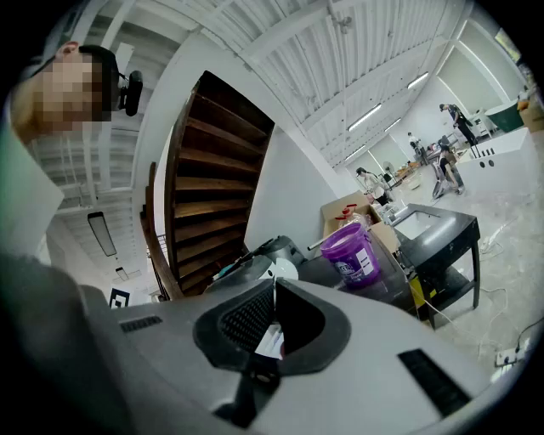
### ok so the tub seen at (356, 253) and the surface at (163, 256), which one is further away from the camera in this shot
The surface at (163, 256)

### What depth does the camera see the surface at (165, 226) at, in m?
Around 1.10 meters

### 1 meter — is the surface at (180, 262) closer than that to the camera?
No

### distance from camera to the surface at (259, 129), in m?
Around 1.63 meters

